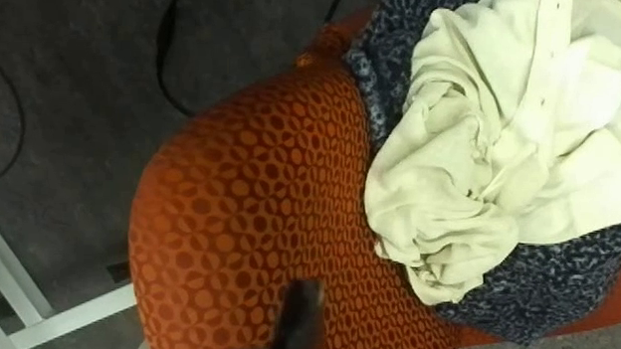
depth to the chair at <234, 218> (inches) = 20
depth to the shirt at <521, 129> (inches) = 27
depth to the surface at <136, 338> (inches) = 68
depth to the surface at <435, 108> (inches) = 27
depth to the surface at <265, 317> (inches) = 21
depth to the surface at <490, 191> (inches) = 28
